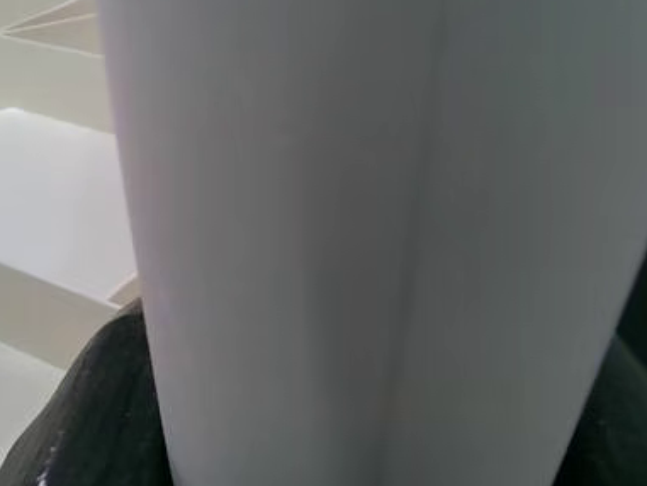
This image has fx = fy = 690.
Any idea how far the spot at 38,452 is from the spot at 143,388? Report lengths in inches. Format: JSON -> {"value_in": 0.4}
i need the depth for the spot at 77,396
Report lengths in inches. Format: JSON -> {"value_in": 2.4}
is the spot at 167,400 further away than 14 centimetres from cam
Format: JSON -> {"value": false}
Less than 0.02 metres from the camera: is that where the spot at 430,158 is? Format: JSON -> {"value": false}
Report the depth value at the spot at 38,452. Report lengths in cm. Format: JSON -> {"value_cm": 5.8}
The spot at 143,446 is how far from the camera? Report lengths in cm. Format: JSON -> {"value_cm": 5.8}
